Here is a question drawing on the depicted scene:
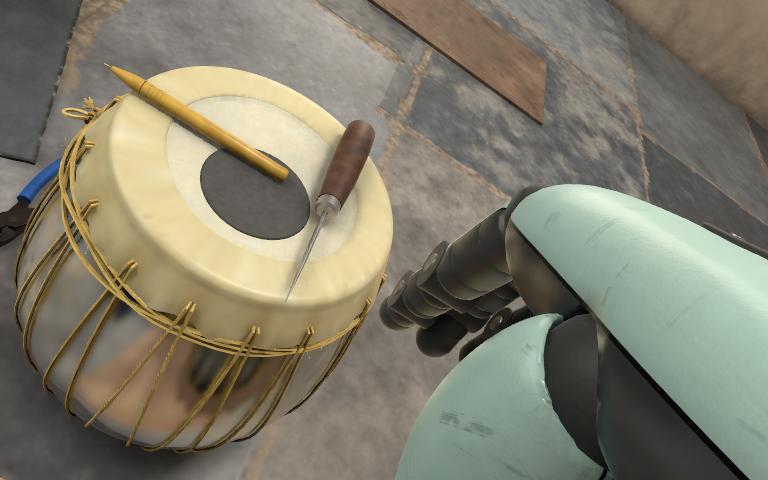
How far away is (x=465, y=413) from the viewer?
91 millimetres

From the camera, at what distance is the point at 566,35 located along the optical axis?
1.918m

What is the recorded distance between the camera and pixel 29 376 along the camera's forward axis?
577 millimetres

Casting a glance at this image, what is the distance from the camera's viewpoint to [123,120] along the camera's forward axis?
41.7 centimetres

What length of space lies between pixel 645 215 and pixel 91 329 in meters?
0.408

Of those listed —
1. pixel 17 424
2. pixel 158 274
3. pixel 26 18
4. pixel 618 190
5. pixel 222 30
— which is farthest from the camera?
pixel 618 190

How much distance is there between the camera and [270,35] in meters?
1.086

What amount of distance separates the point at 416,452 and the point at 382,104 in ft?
3.581

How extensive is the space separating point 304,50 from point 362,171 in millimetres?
669

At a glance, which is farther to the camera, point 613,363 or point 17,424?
point 17,424

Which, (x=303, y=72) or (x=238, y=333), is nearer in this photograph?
(x=238, y=333)

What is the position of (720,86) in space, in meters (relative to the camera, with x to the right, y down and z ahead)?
(1.358, -0.619, 2.510)

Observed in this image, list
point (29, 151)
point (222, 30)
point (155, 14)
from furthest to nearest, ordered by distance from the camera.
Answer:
1. point (222, 30)
2. point (155, 14)
3. point (29, 151)

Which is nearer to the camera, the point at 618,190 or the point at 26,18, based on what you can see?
the point at 26,18

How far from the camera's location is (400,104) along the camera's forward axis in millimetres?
1185

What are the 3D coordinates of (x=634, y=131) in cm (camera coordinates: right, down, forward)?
(71.0, -30.8, 176.4)

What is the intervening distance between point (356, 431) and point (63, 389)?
1.151ft

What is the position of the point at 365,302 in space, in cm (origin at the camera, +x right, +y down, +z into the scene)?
(-1.4, 4.8, 47.5)

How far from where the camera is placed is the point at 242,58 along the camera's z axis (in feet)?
3.309

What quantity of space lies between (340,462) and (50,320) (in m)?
0.369

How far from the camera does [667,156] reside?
1792mm

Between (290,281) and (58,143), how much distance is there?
1.558ft

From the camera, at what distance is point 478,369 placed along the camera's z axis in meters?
0.093
